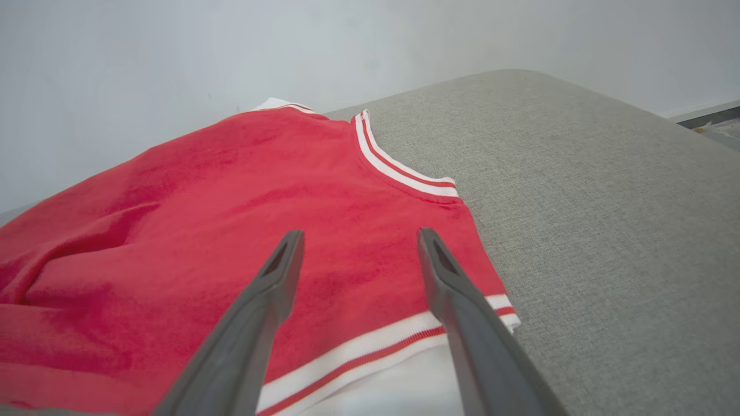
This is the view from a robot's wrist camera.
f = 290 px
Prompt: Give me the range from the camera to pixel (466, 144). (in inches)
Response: Roughly 9.6 in.

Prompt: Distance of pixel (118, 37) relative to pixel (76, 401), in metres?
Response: Approximately 0.535 m.

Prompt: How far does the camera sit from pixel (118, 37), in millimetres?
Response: Roughly 413 mm.

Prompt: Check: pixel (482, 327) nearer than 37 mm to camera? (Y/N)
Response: N

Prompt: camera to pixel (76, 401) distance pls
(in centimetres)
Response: The camera is 13.0 cm from pixel (76, 401).

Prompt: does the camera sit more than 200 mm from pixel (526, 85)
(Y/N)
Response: Y

